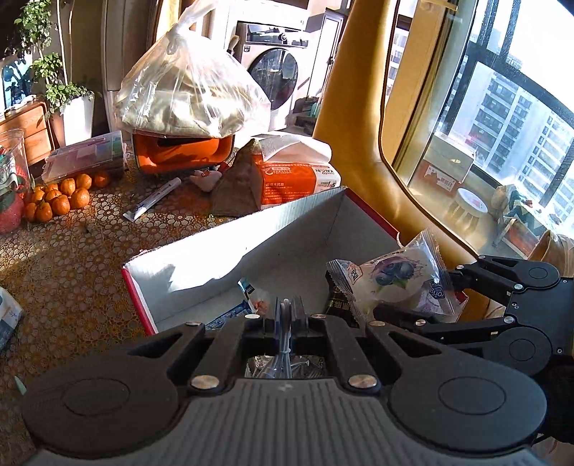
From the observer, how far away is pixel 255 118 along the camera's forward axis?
16.55 inches

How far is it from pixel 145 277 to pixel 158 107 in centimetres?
27.3

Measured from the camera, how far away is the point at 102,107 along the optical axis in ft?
4.10

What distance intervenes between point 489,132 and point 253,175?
2.31 meters

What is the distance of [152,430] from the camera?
0.04m

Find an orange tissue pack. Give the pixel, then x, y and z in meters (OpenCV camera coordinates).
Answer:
(298,179), at (0.022, -0.091, 0.406)

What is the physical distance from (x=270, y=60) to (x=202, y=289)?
1.73 m

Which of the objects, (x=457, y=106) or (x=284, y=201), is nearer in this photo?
(x=284, y=201)

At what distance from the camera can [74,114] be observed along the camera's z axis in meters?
1.06

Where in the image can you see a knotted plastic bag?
(187,93)

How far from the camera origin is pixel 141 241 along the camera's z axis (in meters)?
0.36

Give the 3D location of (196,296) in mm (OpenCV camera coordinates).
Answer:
(-101, 67, 295)

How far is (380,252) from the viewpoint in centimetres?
32.8

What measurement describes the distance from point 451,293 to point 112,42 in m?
1.75

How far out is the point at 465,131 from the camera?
1772 millimetres

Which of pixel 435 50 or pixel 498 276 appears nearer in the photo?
pixel 498 276

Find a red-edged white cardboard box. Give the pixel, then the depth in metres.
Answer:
(251,244), 0.299 metres

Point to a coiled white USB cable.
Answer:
(285, 344)

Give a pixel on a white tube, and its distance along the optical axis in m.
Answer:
[154, 199], 0.414 m

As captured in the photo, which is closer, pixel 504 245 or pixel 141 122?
pixel 141 122

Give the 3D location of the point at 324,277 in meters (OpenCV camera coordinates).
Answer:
(0.056, 0.054, 0.368)

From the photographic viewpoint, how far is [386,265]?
205mm
